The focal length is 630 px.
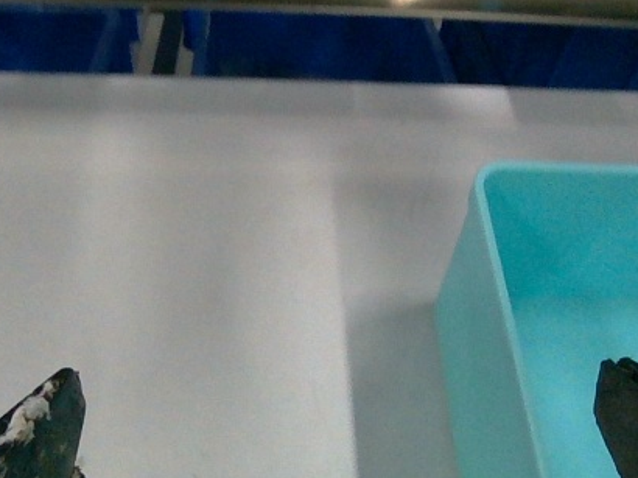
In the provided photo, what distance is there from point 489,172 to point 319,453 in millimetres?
143

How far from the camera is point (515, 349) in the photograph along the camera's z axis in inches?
7.97

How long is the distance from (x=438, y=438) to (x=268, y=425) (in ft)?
0.256

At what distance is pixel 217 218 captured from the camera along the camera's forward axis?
0.356 meters

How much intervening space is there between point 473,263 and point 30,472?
0.199 metres

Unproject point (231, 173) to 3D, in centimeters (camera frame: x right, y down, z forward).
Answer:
(-5.3, -3.9, 37.7)

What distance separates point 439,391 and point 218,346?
0.357 ft

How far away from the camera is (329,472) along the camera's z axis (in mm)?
278

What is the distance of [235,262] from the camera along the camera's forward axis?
0.340m

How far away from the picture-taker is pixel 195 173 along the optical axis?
374 mm

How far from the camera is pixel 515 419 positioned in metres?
0.200

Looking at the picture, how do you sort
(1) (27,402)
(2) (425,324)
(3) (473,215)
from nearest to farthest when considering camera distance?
(1) (27,402) < (3) (473,215) < (2) (425,324)

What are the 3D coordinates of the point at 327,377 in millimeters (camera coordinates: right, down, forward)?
(4, 67, 305)

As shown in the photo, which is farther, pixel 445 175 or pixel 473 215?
pixel 445 175

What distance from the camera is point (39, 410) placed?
0.275 feet

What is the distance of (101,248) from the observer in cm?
33.7

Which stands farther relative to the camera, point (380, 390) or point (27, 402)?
point (380, 390)

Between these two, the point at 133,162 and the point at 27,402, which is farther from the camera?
the point at 133,162

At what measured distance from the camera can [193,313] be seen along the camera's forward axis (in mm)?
319

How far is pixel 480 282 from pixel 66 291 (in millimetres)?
205

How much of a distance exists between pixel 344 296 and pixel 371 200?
0.229 feet

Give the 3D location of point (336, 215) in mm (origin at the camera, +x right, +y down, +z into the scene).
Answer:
(10, -13, 365)

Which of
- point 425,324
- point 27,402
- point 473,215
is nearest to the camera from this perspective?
point 27,402
